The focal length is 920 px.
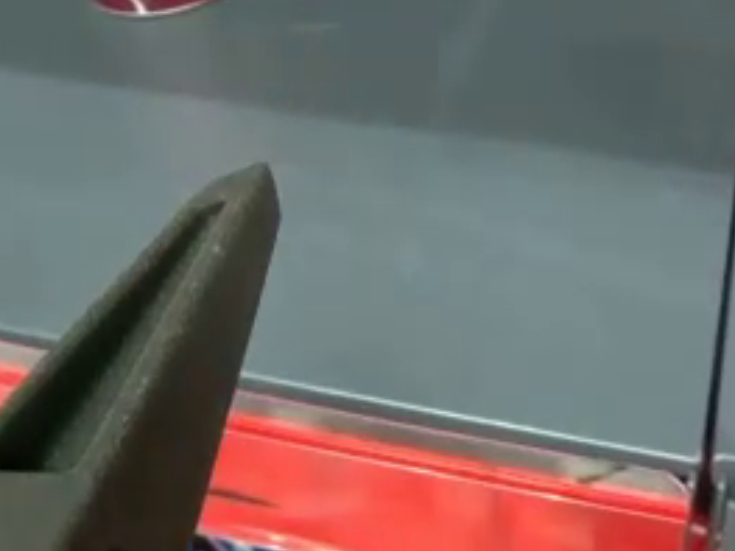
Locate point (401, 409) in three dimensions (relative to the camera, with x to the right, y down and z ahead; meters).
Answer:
(0.010, 0.036, 0.251)

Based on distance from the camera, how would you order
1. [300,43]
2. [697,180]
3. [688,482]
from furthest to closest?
1. [300,43]
2. [697,180]
3. [688,482]

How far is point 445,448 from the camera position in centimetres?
25.1

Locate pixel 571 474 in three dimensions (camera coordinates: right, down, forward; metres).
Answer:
(0.054, 0.053, 0.238)

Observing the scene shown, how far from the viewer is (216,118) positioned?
35.6 cm

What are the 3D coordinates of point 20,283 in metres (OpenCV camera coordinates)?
(-0.103, 0.002, 0.308)

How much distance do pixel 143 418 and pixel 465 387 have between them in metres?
0.17

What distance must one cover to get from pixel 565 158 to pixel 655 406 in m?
0.11

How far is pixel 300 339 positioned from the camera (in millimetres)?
275

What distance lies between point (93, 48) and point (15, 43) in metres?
0.04

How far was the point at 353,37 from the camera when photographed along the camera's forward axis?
383 mm

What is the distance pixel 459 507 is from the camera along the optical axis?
10.21 inches

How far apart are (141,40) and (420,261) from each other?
0.18 m

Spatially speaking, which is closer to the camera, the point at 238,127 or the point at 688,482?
the point at 688,482

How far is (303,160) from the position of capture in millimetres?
332

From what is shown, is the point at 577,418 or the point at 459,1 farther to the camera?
the point at 459,1

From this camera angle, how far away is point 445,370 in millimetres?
258

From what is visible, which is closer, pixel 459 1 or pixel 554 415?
pixel 554 415

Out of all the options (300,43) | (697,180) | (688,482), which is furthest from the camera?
(300,43)

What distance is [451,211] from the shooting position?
0.992 feet

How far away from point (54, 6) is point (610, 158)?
0.856 ft

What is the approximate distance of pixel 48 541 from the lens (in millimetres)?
76

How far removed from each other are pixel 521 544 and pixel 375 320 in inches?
3.00
